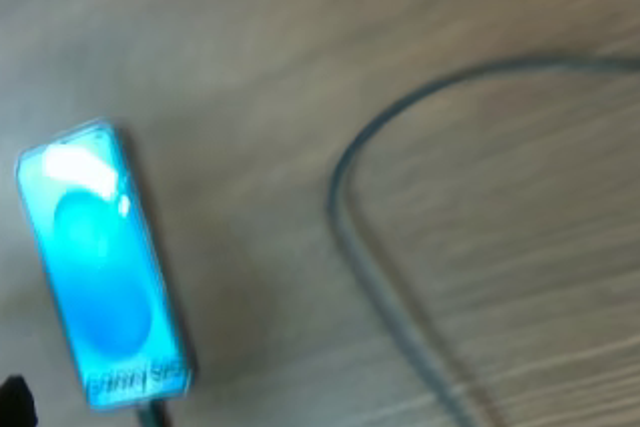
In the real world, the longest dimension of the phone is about 14.8 centimeters.
